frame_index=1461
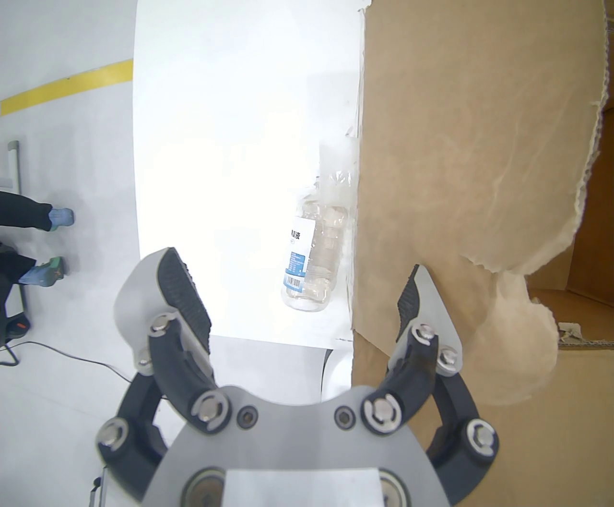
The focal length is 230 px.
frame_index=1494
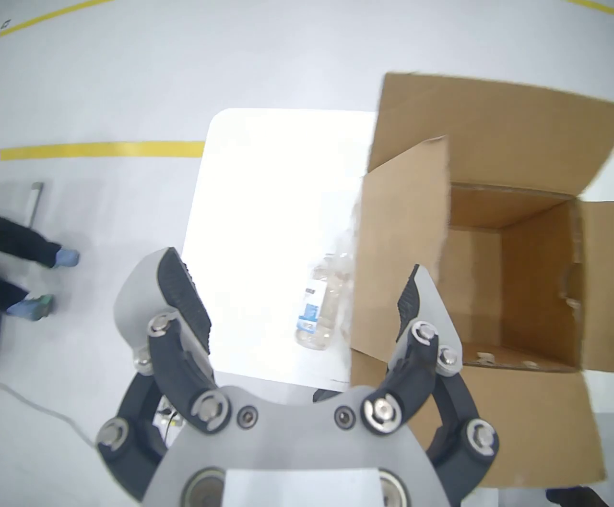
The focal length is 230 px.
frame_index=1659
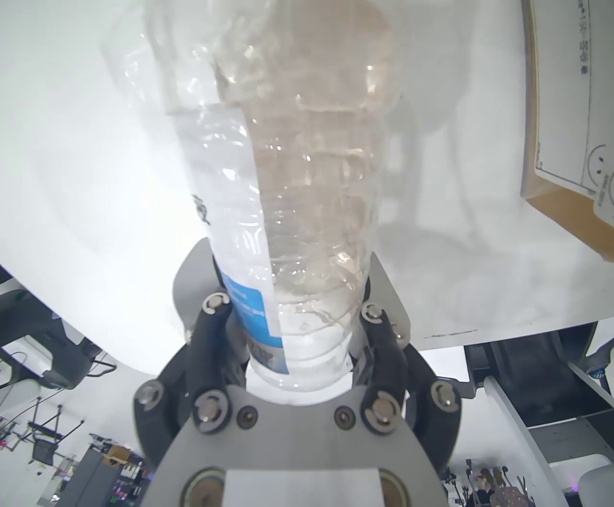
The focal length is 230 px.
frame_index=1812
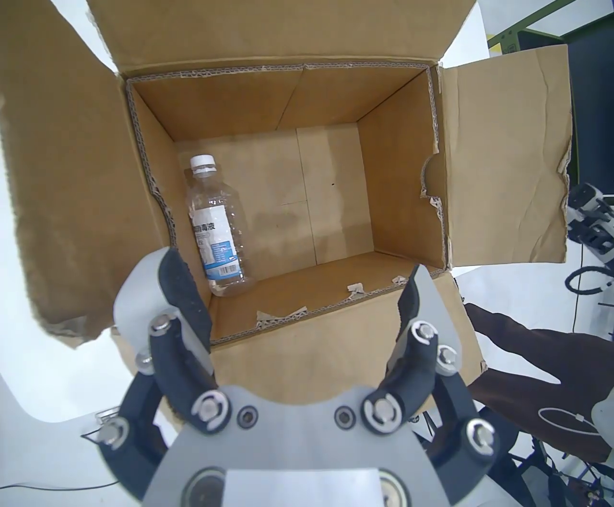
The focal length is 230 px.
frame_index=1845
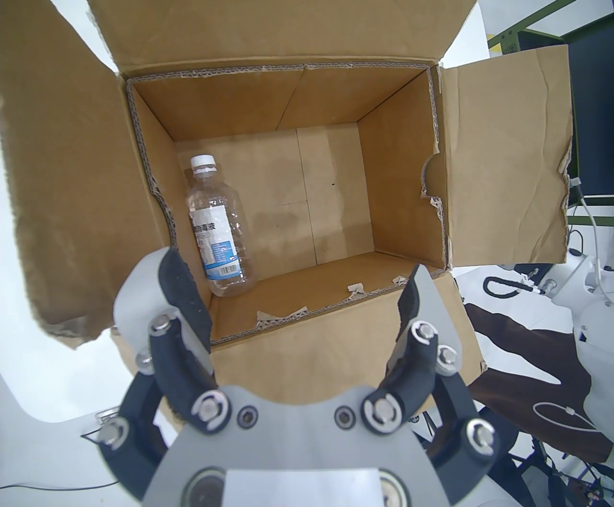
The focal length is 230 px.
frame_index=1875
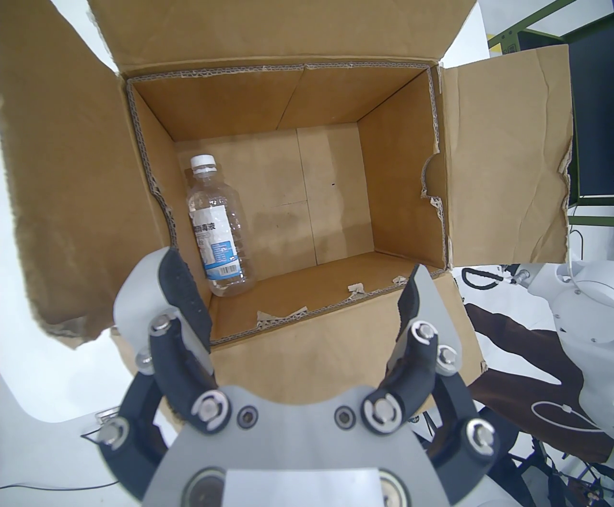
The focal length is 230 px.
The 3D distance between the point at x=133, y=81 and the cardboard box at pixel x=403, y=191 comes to 12.5 inches.
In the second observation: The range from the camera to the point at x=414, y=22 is 50.1 inches.
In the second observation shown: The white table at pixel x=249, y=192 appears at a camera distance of 20.0 inches.
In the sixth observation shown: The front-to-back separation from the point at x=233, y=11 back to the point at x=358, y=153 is 9.4 inches.
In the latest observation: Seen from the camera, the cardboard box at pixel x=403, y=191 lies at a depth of 12.5 inches.
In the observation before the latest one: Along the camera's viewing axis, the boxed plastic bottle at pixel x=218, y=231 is 11.3 inches out.
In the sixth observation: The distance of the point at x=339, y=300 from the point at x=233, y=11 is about 10.2 inches.
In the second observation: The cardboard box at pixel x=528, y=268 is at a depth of 13.7 inches.
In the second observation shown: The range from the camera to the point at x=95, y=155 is 51.0 inches.
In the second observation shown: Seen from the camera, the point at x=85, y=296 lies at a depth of 45.4 inches.
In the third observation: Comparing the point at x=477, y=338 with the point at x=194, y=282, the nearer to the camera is the point at x=194, y=282.
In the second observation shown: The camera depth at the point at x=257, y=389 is 38.9 inches.
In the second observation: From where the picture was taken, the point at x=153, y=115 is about 51.4 inches away.
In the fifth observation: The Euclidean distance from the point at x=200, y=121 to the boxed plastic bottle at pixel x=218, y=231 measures 5.1 inches.
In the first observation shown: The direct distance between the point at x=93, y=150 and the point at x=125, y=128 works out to 8.9 inches.
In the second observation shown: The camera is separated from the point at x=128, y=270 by 45.6 inches.
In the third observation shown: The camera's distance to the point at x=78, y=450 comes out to 147.0 inches.
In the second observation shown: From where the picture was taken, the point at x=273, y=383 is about 38.5 inches away.
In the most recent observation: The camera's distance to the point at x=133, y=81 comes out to 6.7 inches.
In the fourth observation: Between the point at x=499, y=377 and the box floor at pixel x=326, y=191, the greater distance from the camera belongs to the point at x=499, y=377.
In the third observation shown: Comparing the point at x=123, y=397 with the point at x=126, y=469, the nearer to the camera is the point at x=123, y=397.
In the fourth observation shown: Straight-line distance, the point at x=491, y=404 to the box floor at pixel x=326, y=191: 45.1 inches.
